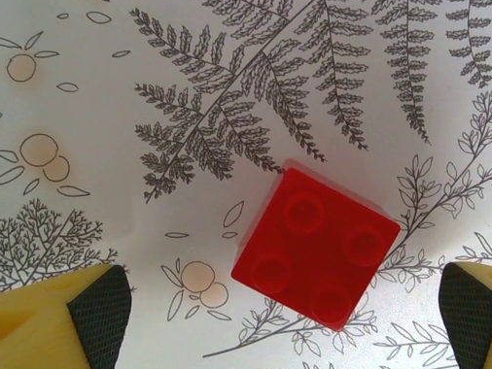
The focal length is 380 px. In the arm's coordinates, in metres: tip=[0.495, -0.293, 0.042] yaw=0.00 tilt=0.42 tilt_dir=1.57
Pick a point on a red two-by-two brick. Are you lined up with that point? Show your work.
Red two-by-two brick: pixel (317, 245)
Where the gripper would land: (283, 281)
Error right in the picture ≈ 0.008 m
Error up in the picture ≈ 0.010 m
Picture right, in the arm's axes = (cos(yaw), sin(yaw)) = (cos(0.00), sin(0.00)) = (1.000, 0.000)
Picture up, in the arm's axes = (-sin(yaw), cos(yaw)) = (0.000, 1.000)
Move = error right * picture right + error up * picture up = 0.008 * (1.000, 0.000) + 0.010 * (0.000, 1.000) = (0.008, 0.010) m
Goal = tip + move = (0.495, -0.293) + (0.008, 0.010) = (0.503, -0.283) m
Length of the move = sqrt(0.008^2 + 0.010^2) = 0.013 m
Lined up (within 0.02 m)? 0.013 < 0.02, so yes
